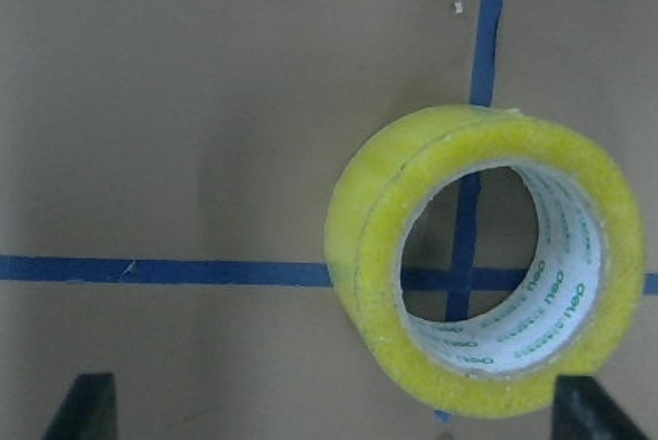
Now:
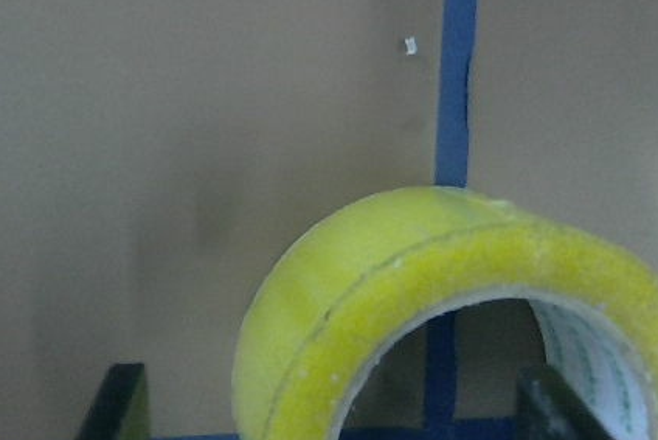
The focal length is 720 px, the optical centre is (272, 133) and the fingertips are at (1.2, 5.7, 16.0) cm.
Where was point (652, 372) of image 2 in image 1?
[605, 221]
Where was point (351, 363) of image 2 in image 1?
[415, 198]
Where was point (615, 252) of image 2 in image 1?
[585, 142]
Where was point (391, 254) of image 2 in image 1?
[444, 132]
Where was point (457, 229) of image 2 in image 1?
[485, 120]
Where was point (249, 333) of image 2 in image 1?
[340, 192]
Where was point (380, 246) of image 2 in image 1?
[436, 129]
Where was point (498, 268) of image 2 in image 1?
[510, 145]
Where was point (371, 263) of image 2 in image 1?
[431, 138]
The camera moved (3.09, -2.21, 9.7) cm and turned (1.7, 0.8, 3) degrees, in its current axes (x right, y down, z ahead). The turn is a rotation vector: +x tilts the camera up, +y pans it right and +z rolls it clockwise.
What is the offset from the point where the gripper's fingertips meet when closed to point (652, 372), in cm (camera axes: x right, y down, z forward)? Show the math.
In image 1: (605, 221)
Lens distortion: small
With the camera's turn undone = (605, 221) rotated by (-1.7, -0.8, -3) degrees = (599, 225)
Shift in y = 225 - 372 = -147 px
Pixels from centre = 225 - 133 = 92 px
Depth = (focal length * move down - pixels from centre * move ahead) / shift = (720 * (-2.21) - 92 * 9.7) / (-147) = (-1591.2 - 892.4) / (-147) = -2483.6 / (-147) = 16.9 cm
Right of the camera = (x - centre x) * depth / focal length = (652 - 272) * 16.9 / 720 = 8.9 cm
Down from the camera = (y - centre y) * depth / focal length = (372 - 133) * 16.9 / 720 = 5.6 cm
Offset = (right, down, depth) - fingertips = (8.9, 5.6, 16.9) - (1.2, 5.7, 16.0) = (7.7, -0.1, 0.9) cm
Between the fingers? no
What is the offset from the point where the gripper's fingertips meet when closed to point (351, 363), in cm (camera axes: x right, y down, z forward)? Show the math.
In image 1: (415, 198)
Lens distortion: small
With the camera's turn undone = (415, 198) rotated by (-1.7, -0.8, -3) degrees = (409, 212)
Shift in y = 212 - 363 = -151 px
Pixels from centre = 212 - 133 = 79 px
Depth = (focal length * move down - pixels from centre * move ahead) / shift = (720 * (-2.21) - 79 * 9.7) / (-151) = (-1591.2 - 766.3) / (-151) = -2357.5 / (-151) = 15.6 cm
Right of the camera = (x - centre x) * depth / focal length = (351 - 272) * 15.6 / 720 = 1.7 cm
Down from the camera = (y - centre y) * depth / focal length = (363 - 133) * 15.6 / 720 = 5.0 cm
Offset = (right, down, depth) - fingertips = (1.7, 5.0, 15.6) - (1.2, 5.7, 16.0) = (0.5, -0.7, -0.4) cm
Between the fingers? yes
